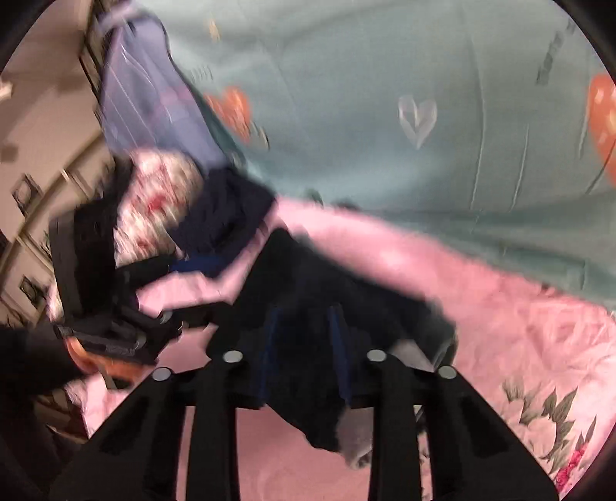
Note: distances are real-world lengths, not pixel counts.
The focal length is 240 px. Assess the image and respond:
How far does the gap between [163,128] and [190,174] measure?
223 mm

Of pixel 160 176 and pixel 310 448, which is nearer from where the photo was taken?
pixel 310 448

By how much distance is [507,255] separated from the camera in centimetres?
21.2

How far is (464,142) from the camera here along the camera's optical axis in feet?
0.58

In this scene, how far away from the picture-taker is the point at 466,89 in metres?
0.14

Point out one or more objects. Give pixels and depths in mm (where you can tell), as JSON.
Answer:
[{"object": "floral pillow", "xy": [162, 193], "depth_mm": 506}, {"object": "grey cuff", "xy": [358, 443]}, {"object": "pants", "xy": [327, 293]}, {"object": "purple striped cloth", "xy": [154, 100], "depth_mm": 459}]

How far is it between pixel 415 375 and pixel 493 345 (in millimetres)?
216

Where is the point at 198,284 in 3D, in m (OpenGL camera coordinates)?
(-0.214, -0.066, -0.437)

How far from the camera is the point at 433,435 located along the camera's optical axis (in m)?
0.05

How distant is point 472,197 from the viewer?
20.1 centimetres

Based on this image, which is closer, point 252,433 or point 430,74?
point 430,74

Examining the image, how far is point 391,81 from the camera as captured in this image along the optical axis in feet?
0.60

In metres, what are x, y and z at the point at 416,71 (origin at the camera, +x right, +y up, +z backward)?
(0.106, 0.170, -0.158)

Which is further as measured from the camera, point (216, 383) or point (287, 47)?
point (287, 47)

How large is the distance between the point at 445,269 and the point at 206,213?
454 mm

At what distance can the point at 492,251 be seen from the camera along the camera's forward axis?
0.23 meters

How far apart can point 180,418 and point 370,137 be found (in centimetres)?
30.5

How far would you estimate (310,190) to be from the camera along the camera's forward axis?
0.42m
